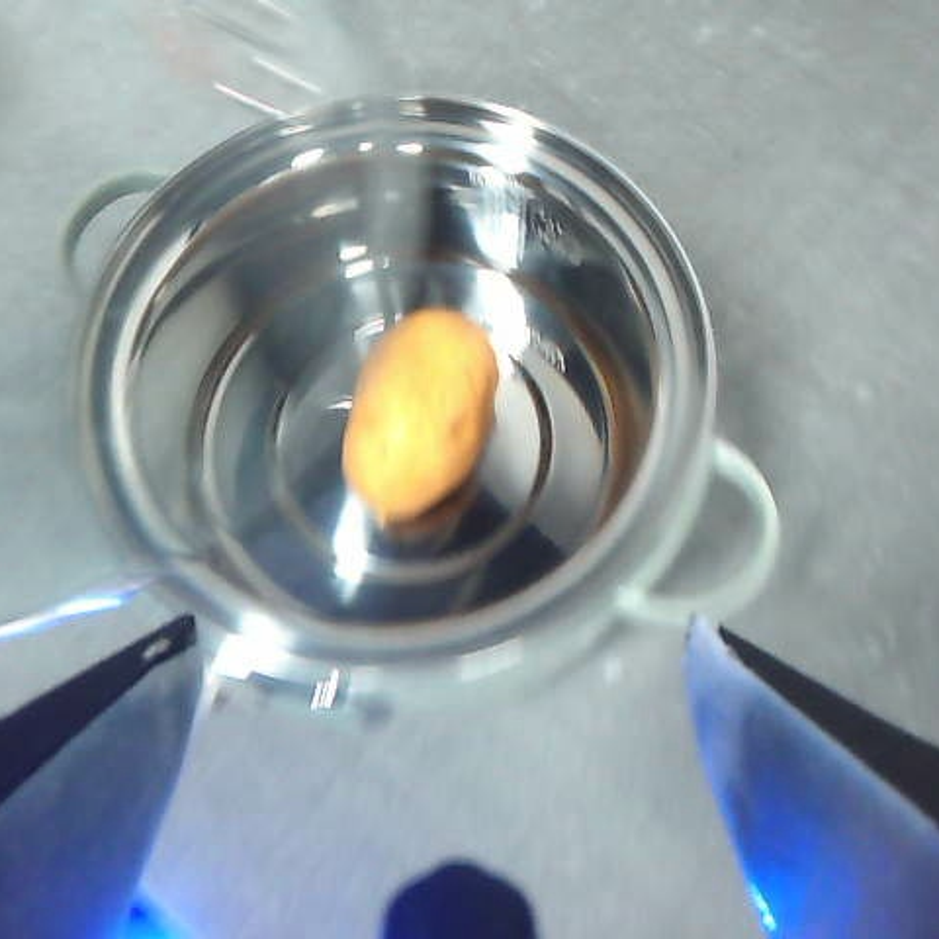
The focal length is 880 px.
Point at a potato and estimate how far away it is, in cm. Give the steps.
Position in the image: (417, 417)
Endpoints: (391, 525), (450, 310)
Apparent size = √((450 - 391)² + (525 - 310)²) = 223 px
Physical size ≈ 9.3 cm
Depth = focal length × physical size / apparent size = 880 × 9.3 / 223 = 36.7 cm
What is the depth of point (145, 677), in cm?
10.5
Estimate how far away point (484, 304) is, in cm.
40.0
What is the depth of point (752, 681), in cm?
10.7
